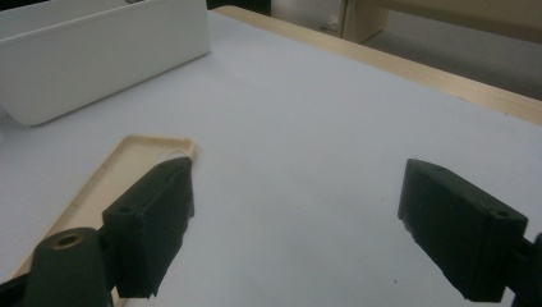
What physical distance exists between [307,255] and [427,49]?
2155mm

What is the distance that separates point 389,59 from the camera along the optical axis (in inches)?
17.71

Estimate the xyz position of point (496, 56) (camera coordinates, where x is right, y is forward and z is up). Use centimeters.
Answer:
(147.0, 179.5, 62.8)

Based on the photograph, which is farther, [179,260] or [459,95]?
[459,95]

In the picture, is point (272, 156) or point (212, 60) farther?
point (212, 60)

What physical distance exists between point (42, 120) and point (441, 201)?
385mm

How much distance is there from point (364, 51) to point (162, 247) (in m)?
0.483

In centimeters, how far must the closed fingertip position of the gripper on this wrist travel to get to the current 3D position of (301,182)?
14.1

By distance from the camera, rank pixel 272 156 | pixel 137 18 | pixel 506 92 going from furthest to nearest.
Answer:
pixel 506 92 > pixel 137 18 > pixel 272 156

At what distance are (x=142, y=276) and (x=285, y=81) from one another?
33.4cm

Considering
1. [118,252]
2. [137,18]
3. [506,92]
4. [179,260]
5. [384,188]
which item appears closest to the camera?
[118,252]

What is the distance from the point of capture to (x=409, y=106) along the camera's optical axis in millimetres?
326

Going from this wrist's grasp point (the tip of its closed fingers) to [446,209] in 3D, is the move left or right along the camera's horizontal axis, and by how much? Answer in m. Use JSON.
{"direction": "right", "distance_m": 0.039}

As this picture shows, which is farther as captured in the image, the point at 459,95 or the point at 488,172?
the point at 459,95

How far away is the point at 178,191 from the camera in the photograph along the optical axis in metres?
0.083

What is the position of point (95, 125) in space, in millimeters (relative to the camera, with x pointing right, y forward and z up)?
(-198, 313, 31)

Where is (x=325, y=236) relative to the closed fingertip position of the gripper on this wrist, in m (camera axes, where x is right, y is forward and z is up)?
(0.033, 0.101, -0.057)

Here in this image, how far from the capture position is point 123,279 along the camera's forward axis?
2.61 inches

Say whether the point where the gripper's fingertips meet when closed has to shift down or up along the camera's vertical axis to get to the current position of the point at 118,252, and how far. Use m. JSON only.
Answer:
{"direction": "down", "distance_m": 0.017}

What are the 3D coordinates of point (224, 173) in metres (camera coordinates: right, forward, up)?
(-0.043, 0.260, -0.019)

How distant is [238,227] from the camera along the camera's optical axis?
22.0 cm

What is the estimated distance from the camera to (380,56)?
18.02 inches

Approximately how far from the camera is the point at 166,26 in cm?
35.6

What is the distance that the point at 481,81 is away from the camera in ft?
5.235

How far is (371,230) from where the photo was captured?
215 millimetres

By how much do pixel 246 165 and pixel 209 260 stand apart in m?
0.095

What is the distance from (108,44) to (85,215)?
201 millimetres
